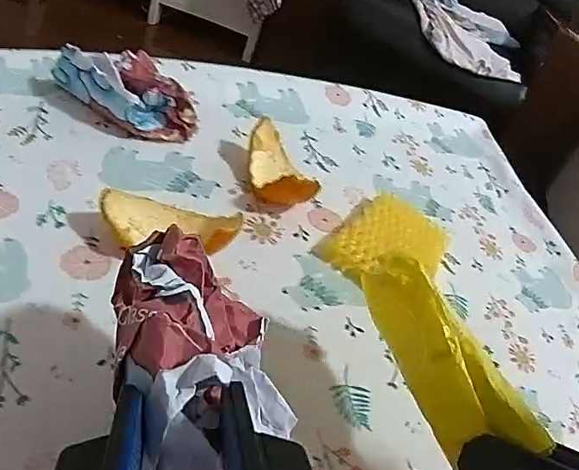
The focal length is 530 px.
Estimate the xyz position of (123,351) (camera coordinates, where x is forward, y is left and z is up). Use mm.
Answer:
(124, 41, -29)

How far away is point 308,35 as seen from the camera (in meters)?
1.418

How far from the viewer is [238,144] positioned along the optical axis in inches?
13.18

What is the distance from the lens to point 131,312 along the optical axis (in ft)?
0.437

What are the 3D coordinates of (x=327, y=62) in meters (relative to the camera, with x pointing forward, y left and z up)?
(1.445, -0.120, 0.486)

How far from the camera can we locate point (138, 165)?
0.287 meters

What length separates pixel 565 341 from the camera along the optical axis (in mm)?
310

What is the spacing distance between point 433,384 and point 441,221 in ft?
0.640

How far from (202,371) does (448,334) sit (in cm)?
9.6

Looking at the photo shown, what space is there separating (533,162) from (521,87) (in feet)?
0.691

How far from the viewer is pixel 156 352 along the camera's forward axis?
0.116 metres

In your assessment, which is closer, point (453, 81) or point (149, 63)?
point (149, 63)

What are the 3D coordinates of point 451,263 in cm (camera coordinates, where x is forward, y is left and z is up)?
(32.4, -10.3, -1.7)

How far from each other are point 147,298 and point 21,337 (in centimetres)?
8.8

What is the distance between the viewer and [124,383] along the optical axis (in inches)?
4.56

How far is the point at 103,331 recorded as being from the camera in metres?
0.204

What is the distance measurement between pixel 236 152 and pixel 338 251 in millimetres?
96

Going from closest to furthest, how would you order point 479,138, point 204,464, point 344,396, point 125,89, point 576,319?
1. point 204,464
2. point 344,396
3. point 125,89
4. point 576,319
5. point 479,138

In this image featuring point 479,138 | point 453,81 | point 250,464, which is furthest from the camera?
point 453,81

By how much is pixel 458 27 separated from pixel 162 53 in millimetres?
864

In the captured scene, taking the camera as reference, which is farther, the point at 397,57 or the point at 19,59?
the point at 397,57

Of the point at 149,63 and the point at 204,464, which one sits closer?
the point at 204,464

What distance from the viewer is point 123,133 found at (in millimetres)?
303
